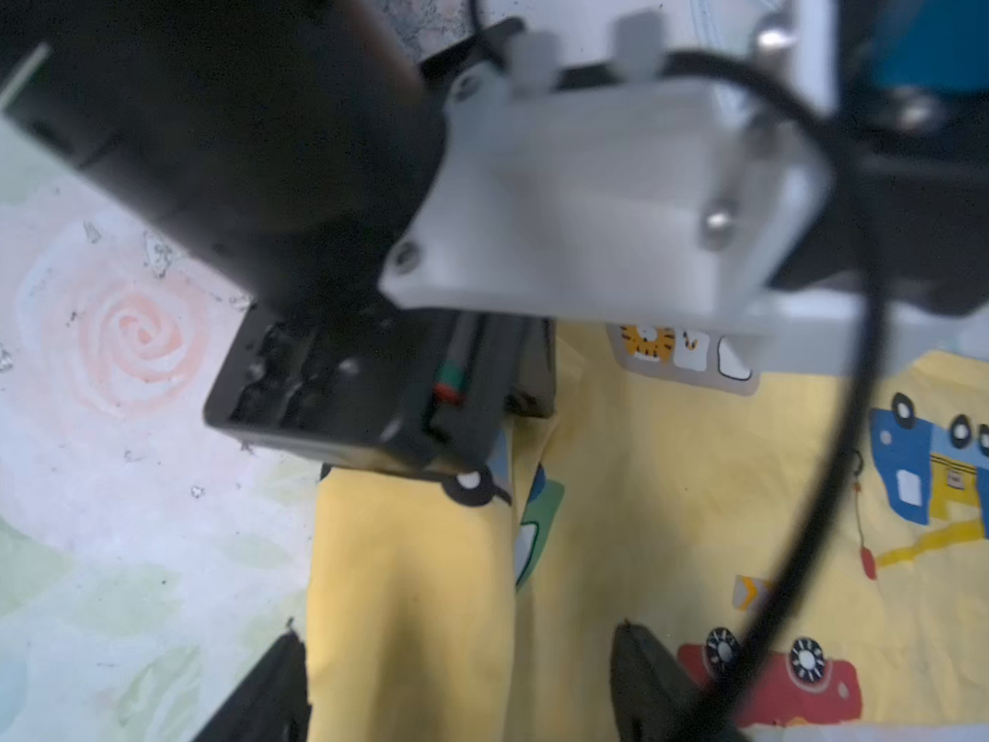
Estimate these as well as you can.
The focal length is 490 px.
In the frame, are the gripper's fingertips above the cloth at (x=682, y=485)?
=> No.
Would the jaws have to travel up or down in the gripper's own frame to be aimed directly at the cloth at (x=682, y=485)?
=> It's down in the gripper's frame.
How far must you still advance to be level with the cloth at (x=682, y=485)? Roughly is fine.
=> 11 cm more.
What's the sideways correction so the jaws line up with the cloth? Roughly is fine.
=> My estimate is 10 cm right.
